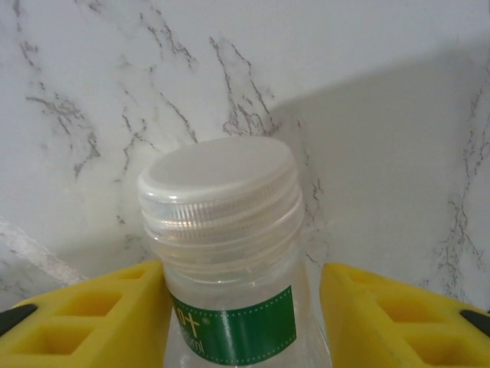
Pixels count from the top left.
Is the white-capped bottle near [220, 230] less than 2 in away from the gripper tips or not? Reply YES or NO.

YES

